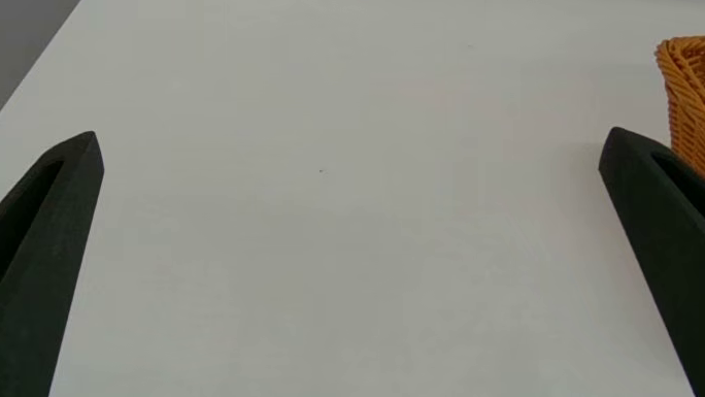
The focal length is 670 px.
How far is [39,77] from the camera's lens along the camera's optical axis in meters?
0.496

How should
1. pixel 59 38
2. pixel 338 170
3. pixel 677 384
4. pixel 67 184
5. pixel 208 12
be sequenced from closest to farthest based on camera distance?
pixel 67 184, pixel 677 384, pixel 338 170, pixel 59 38, pixel 208 12

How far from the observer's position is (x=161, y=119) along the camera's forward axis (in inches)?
18.63

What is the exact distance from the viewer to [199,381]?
0.322 m

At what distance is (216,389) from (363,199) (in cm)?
16.2

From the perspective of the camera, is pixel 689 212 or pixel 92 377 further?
pixel 92 377

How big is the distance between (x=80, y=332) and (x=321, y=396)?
0.416 ft

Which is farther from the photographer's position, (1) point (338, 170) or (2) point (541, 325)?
(1) point (338, 170)

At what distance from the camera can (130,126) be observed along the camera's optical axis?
46.3 cm

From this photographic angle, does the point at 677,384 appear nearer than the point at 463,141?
Yes

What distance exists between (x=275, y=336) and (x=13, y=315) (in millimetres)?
273

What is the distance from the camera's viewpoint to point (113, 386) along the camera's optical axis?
1.029 ft

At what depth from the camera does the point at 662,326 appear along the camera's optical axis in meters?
0.382

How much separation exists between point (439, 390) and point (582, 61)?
382 millimetres

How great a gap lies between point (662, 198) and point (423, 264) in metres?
0.291

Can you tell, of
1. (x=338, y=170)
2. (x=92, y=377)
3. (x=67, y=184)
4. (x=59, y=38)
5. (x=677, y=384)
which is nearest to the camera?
(x=67, y=184)

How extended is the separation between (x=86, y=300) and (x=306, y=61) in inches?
11.16

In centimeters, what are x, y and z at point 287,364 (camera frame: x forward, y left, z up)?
(33.5, 3.4, -8.3)

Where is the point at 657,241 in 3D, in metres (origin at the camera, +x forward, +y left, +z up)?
(0.110, -0.049, -0.007)

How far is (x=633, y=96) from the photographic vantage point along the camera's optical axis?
566 millimetres

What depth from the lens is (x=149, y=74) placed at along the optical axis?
51.3 centimetres

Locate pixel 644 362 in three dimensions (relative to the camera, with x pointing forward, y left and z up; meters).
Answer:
(0.363, -0.154, -0.087)

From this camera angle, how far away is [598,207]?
1.491ft
